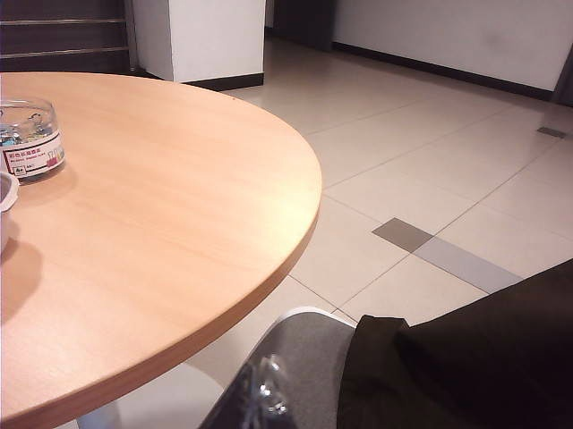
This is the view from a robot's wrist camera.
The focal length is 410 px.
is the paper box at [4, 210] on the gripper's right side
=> nope
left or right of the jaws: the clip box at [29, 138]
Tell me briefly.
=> Should be left.
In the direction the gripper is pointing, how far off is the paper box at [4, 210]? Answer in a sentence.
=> That'd be 193mm.
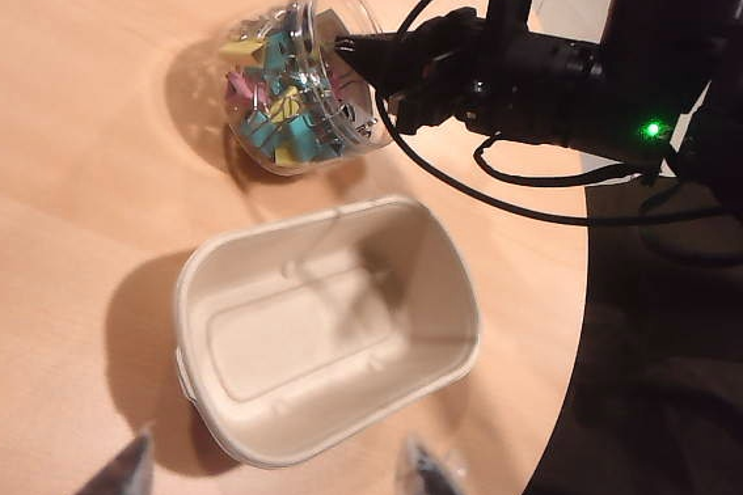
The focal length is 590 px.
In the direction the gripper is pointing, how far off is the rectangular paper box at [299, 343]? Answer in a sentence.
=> That'd be 204mm.
